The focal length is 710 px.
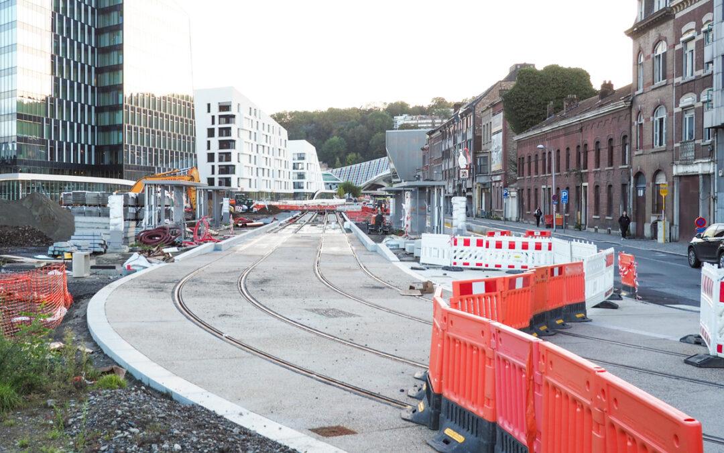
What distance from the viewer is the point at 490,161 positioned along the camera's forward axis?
7806 cm

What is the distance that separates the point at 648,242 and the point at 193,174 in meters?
35.2

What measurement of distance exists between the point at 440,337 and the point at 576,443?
253 centimetres

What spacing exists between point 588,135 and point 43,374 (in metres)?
46.8

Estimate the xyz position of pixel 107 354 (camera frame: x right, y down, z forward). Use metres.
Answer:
(-3.45, 1.73, 9.66)

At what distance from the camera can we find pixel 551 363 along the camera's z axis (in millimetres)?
4770

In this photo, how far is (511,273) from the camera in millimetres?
22359

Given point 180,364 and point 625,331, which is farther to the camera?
point 625,331

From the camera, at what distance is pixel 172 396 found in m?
7.46

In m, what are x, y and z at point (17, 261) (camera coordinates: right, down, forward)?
(-11.66, 1.18, 24.06)

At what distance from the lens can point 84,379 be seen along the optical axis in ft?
25.6

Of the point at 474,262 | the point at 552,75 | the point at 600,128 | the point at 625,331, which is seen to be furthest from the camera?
the point at 552,75

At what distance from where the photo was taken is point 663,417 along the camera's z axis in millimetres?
3281

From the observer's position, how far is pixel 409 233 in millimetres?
36156

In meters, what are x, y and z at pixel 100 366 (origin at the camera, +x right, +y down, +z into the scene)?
(-3.27, 1.75, 8.89)

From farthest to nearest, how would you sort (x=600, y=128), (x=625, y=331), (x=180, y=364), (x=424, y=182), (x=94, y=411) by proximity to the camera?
1. (x=600, y=128)
2. (x=424, y=182)
3. (x=625, y=331)
4. (x=180, y=364)
5. (x=94, y=411)

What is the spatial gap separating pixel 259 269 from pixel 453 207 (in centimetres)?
1073

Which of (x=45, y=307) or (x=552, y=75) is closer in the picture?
(x=45, y=307)

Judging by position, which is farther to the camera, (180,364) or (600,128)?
(600,128)

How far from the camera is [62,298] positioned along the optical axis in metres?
14.3

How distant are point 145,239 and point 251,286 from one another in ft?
53.8

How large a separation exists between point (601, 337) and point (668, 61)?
31.3 metres

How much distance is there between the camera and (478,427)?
5734mm
